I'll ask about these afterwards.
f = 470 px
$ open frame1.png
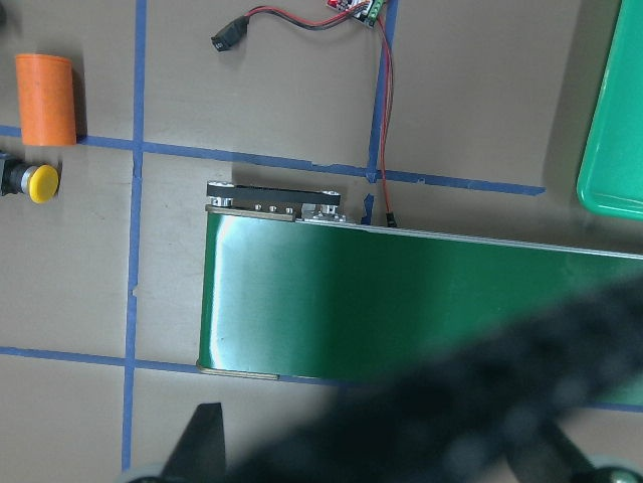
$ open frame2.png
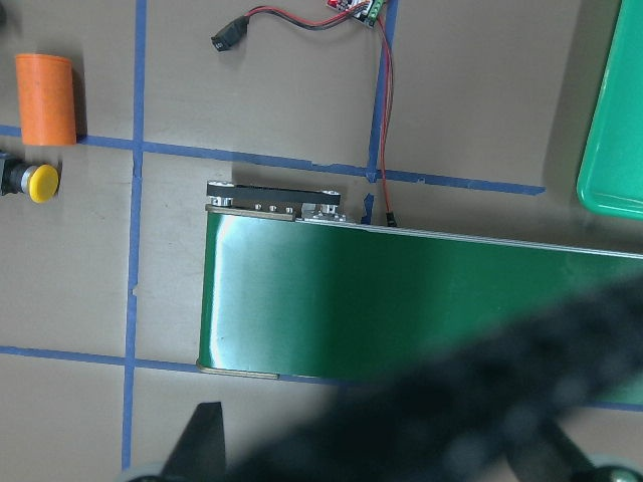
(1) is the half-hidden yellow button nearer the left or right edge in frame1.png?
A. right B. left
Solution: B
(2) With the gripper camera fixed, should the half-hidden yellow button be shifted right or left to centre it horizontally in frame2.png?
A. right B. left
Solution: A
